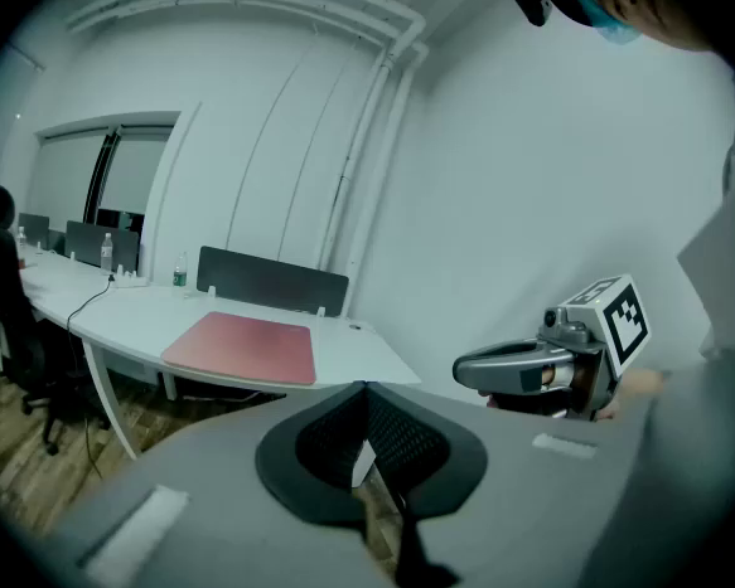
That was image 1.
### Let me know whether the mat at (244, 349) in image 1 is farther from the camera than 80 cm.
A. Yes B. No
B

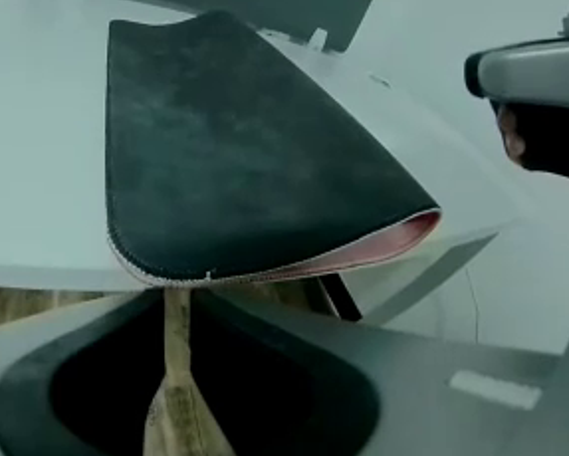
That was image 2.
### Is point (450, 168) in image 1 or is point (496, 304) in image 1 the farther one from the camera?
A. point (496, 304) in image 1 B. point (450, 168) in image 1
B

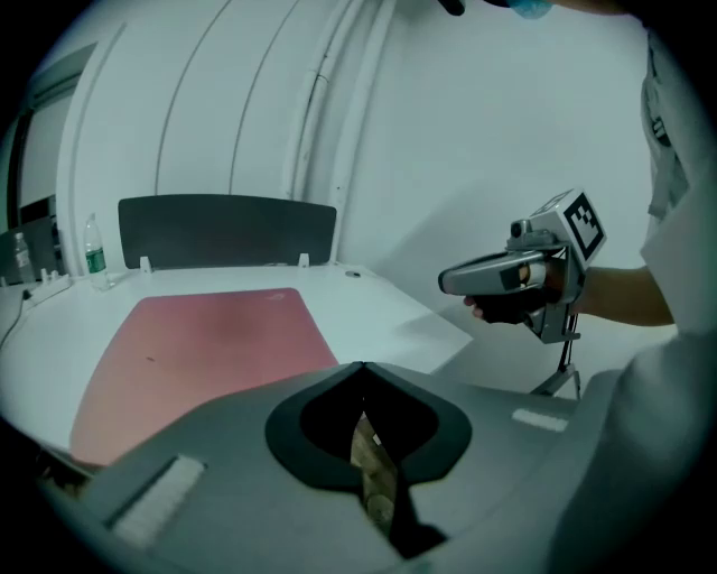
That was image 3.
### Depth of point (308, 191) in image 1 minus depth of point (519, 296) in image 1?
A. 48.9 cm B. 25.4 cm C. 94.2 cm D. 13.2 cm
A

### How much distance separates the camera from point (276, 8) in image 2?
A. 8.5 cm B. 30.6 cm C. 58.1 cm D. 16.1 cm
C

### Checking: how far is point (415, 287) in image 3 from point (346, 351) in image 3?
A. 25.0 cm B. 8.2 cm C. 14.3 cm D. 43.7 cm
D

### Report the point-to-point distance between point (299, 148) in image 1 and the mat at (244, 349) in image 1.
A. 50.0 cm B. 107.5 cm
B

